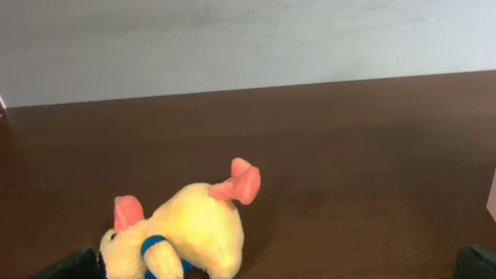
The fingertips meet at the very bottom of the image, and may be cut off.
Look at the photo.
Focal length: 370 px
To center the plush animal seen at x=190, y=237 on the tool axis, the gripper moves 6.9 centimetres left and 12.2 centimetres down.
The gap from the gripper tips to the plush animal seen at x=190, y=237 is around 20.5 centimetres.
